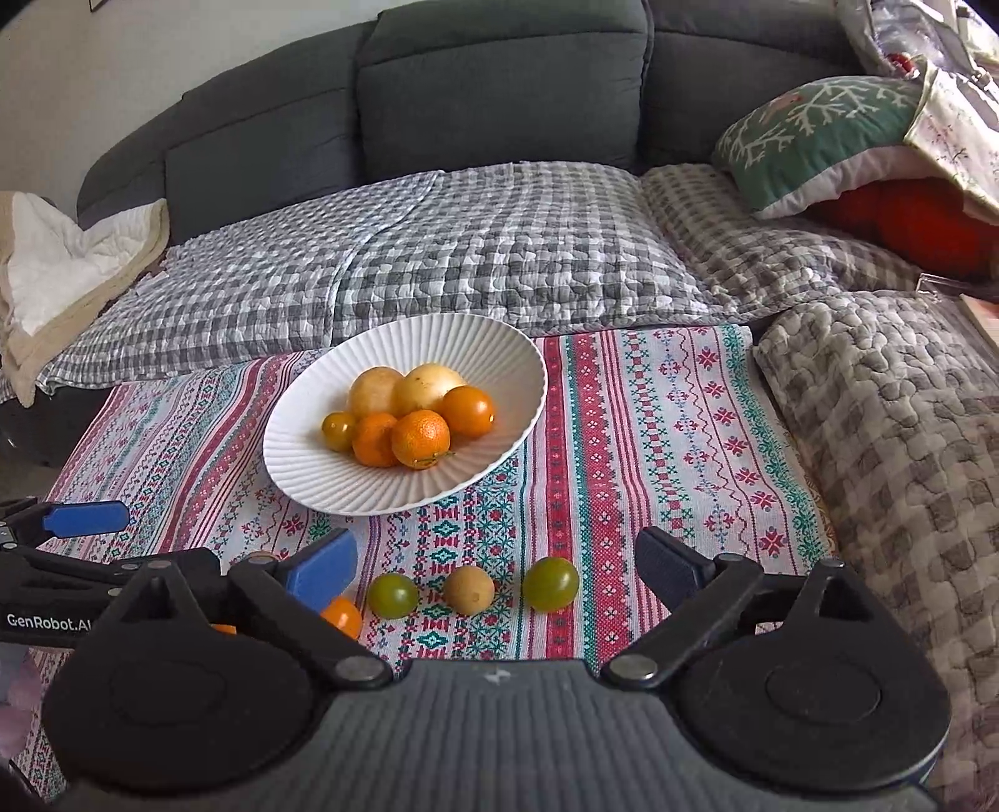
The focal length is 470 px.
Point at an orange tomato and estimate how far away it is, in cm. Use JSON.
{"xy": [466, 407], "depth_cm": 29.2}
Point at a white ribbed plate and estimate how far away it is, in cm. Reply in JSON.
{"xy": [494, 356], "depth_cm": 35.9}
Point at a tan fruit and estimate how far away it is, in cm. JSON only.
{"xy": [369, 396], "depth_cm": 32.5}
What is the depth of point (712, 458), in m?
0.28
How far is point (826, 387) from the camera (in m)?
0.27
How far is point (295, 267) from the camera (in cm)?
49.1
